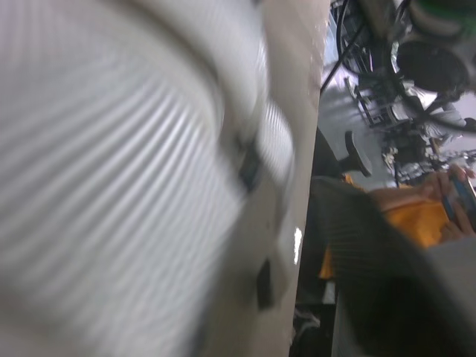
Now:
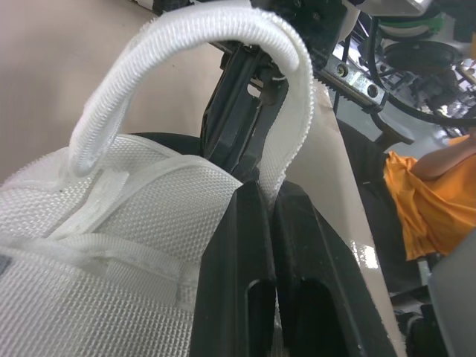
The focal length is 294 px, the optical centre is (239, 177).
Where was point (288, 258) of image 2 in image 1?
on the gripper
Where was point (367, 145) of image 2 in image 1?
[331, 161]
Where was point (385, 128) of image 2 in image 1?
[352, 152]
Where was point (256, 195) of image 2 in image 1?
on the gripper
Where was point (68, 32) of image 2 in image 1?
out of view
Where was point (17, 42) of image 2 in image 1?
out of view
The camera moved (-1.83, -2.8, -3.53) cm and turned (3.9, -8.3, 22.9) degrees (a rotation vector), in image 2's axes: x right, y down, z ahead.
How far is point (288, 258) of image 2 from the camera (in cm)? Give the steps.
Same point in image 1: it moves with the camera, so can't triangulate
Estimated depth ≈ 6.1 cm
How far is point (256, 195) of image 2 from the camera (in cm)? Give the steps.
Same point in image 1: it moves with the camera, so can't triangulate
Estimated depth ≈ 7.8 cm
